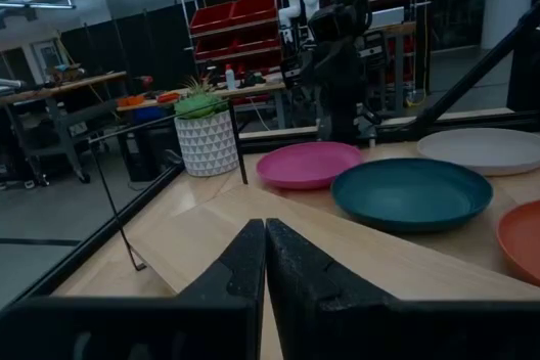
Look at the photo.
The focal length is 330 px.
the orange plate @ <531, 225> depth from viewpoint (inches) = 14.5
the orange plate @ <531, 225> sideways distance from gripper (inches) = 12.4 right
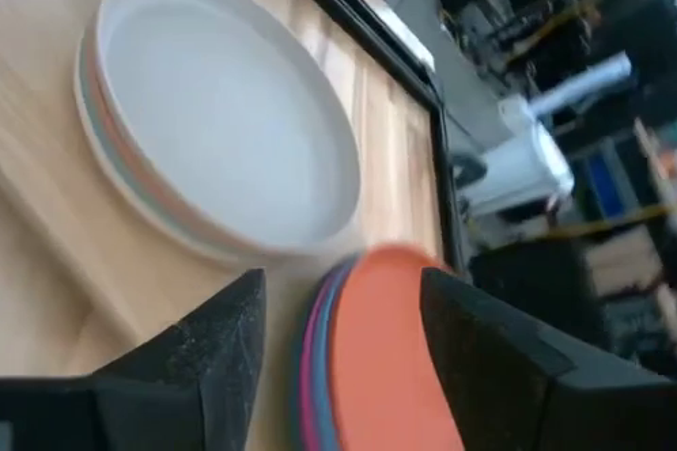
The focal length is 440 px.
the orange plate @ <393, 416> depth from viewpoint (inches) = 10.5
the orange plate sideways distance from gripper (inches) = 1.6 right
